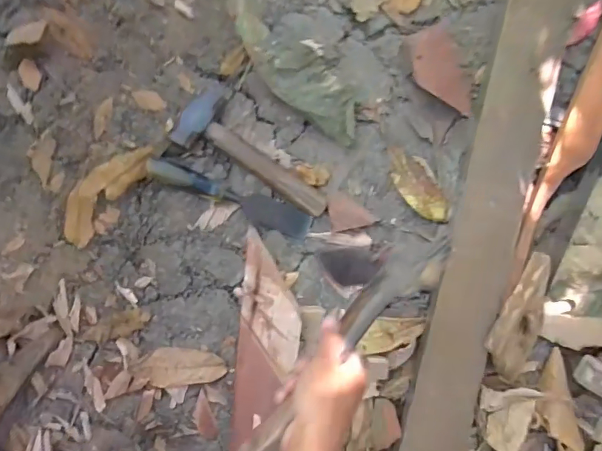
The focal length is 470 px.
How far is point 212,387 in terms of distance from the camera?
2.237ft

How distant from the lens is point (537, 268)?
0.63 meters

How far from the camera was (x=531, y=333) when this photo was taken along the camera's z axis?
684 mm

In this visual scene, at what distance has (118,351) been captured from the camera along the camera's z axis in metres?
0.67

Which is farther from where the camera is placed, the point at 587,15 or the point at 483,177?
the point at 587,15

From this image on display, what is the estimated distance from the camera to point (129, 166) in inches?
25.32

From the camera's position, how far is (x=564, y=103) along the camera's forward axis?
27.91 inches

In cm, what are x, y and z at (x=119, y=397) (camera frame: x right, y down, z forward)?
(-25.7, 24.5, 66.8)

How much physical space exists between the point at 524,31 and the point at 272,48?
1.154 feet

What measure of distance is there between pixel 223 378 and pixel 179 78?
1.439ft

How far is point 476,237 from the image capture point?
63.9 centimetres

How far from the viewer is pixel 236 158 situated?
0.67 metres

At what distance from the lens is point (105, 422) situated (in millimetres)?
669

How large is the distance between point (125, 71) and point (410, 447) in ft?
2.18

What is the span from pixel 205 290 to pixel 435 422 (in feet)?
1.25

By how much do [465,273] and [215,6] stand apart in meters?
0.52

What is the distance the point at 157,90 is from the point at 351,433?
1.907 ft

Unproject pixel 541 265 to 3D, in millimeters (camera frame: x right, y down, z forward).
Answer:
(334, 55, 633)

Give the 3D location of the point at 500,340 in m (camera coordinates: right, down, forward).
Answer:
(0.270, 0.155, 0.615)
